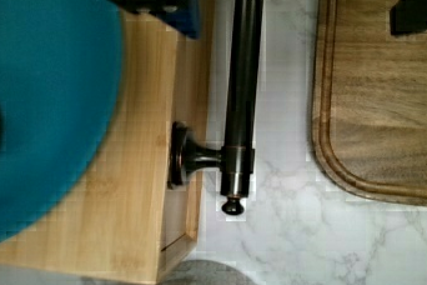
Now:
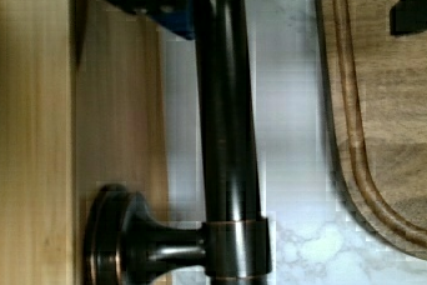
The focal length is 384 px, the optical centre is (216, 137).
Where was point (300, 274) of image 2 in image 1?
[279, 195]
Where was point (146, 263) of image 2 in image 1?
[192, 162]
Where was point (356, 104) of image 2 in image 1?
[329, 95]
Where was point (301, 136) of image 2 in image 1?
[293, 111]
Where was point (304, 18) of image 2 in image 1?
[308, 34]
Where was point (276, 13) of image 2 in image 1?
[290, 29]
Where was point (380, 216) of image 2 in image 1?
[331, 165]
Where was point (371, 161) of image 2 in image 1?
[332, 132]
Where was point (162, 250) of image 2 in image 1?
[200, 157]
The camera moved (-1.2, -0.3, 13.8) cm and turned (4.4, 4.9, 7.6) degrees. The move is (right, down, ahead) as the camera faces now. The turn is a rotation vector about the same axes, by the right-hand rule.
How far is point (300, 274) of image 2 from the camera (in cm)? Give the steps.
In image 1: (279, 195)
Lens distortion: small
Without the rotation = (279, 195) rotated by (-4.4, -4.9, -7.6) degrees = (255, 218)
Parallax in y = 218 - 274 = -56 px
Pixels from centre = 218 - 137 = 81 px
Depth = (focal length * move down - pixels from centre * move ahead) / parallax = (384 * (-0.3) - 81 * 13.8) / (-56) = (-115.2 - 1117.8) / (-56) = -1233 / (-56) = 22.0 cm
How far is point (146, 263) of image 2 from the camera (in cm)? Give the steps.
In image 1: (192, 162)
Lens distortion: small
Without the rotation = (192, 162) rotated by (-4.4, -4.9, -7.6) degrees = (164, 197)
Parallax in y = 197 - 263 = -66 px
Pixels from centre = 197 - 137 = 60 px
Depth = (focal length * move down - pixels from centre * move ahead) / parallax = (384 * (-0.3) - 60 * 13.8) / (-66) = (-115.2 - 828) / (-66) = -943.2 / (-66) = 14.3 cm
